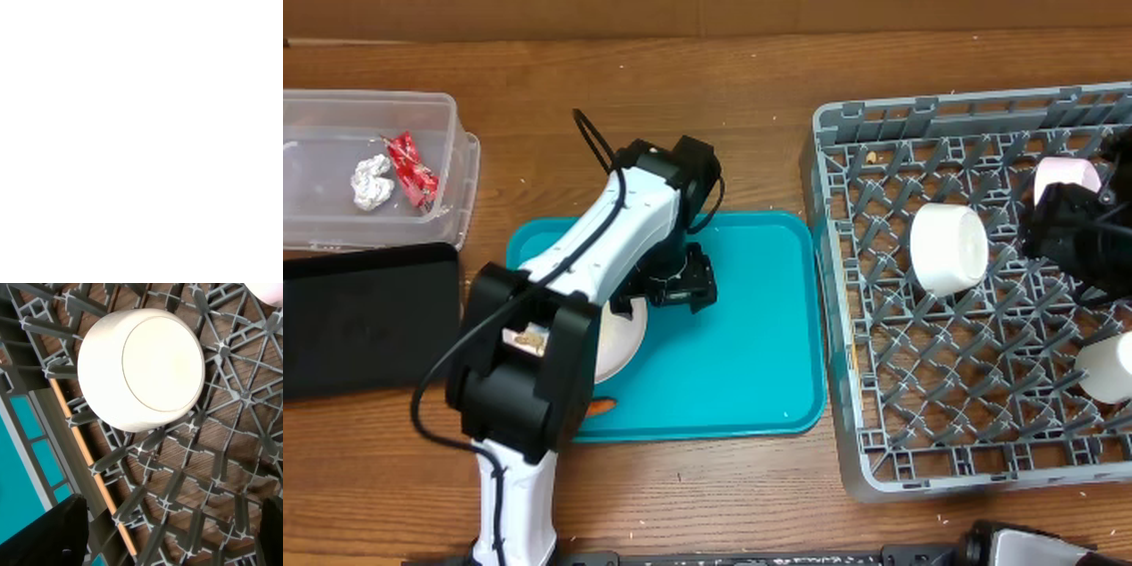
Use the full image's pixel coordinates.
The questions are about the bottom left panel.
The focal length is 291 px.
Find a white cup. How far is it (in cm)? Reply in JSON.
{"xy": [141, 368], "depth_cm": 23.3}
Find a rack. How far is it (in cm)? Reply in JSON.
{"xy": [265, 414], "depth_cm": 31.9}
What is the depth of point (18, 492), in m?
0.399
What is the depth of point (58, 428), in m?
0.329
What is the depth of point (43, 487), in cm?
27.8
